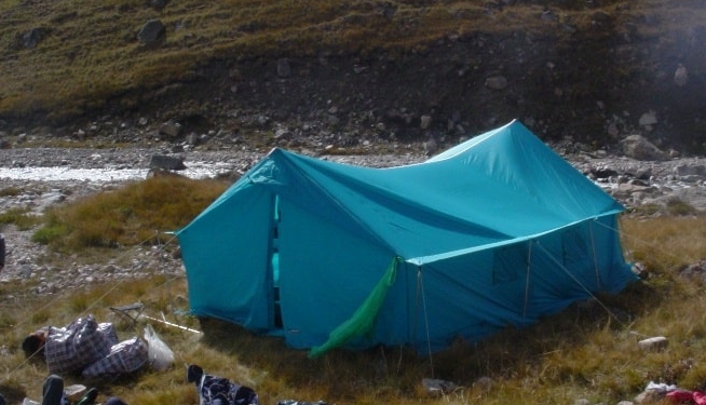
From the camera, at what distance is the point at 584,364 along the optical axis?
9.21 m

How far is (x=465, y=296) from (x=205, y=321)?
318 centimetres

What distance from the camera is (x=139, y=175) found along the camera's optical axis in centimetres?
2794

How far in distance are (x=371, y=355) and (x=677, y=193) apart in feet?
42.9

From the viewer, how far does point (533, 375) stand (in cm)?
912

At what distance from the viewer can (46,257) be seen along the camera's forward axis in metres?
16.7

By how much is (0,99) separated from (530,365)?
33.9 metres

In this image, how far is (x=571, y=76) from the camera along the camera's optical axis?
117 ft

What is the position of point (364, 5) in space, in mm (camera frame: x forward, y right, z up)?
(41061, 469, 8097)

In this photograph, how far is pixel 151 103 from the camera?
37.1 metres

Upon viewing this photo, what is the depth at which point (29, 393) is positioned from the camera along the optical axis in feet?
32.2

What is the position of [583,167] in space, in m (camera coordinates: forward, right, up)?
(27.31, 6.35, 0.95)

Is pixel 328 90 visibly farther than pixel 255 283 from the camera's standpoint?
Yes

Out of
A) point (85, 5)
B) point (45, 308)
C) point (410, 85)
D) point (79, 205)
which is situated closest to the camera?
point (45, 308)

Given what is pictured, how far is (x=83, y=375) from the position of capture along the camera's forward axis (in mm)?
9949

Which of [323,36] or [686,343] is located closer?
[686,343]

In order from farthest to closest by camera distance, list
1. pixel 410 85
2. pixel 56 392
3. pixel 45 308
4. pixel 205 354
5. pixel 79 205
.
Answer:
1. pixel 410 85
2. pixel 79 205
3. pixel 45 308
4. pixel 205 354
5. pixel 56 392

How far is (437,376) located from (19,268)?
894 cm

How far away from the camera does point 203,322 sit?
1176cm

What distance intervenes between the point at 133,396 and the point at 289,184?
2.97m

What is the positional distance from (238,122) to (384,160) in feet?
24.0

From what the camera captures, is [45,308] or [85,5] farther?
[85,5]

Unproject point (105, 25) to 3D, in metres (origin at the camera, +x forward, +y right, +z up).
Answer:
(44.57, -11.03, 7.88)
